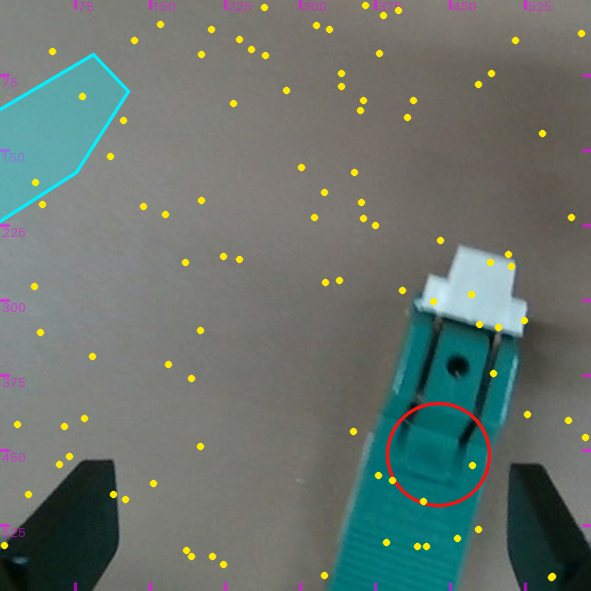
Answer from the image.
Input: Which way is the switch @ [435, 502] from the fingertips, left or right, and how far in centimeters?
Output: 3.9 centimeters right
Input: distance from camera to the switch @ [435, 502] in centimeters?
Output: 23.8 centimeters
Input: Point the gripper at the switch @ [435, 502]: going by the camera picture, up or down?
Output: down
